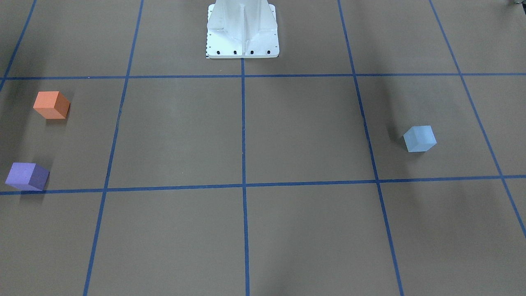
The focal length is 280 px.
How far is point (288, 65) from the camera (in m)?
1.02
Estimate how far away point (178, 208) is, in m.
0.80
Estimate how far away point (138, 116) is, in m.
0.91
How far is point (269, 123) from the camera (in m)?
0.92
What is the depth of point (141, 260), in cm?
73.9
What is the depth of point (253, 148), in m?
0.88
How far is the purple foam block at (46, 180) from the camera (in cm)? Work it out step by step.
Real size: about 5.7 cm
Opposite edges: (42, 190), (49, 170)
Apparent size = sqrt((49 - 42)^2 + (190 - 170)^2) = 21 px
Depth = focal length * real size / apparent size = 280 * 5.7 / 21 = 76.0 cm
